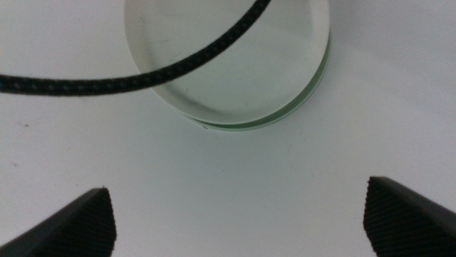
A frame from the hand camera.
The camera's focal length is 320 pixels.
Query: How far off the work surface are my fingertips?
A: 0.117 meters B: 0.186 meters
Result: B
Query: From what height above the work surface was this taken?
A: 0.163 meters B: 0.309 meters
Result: B
